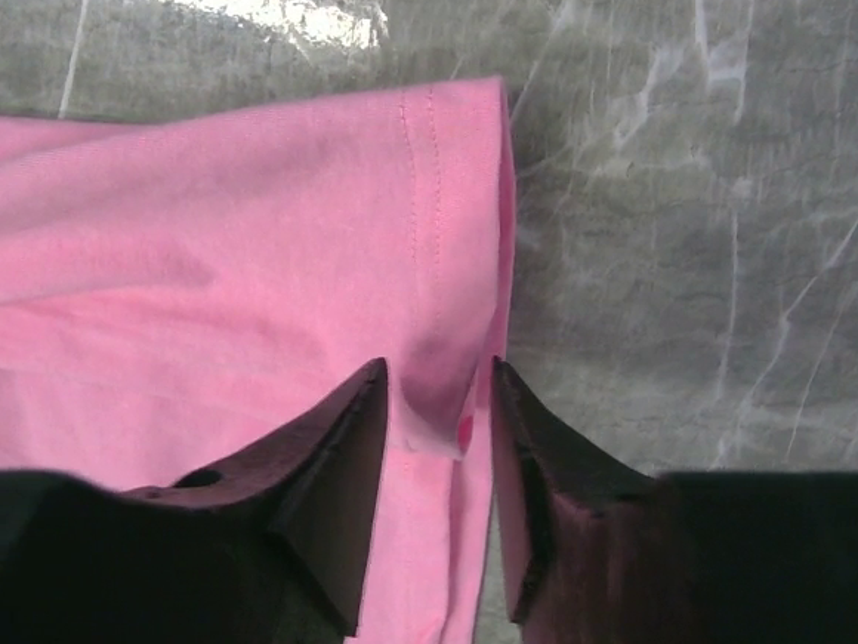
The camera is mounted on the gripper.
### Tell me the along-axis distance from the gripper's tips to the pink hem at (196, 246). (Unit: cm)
3.7 cm.

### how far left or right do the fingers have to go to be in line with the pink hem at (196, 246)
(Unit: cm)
Left by 7.0 cm.

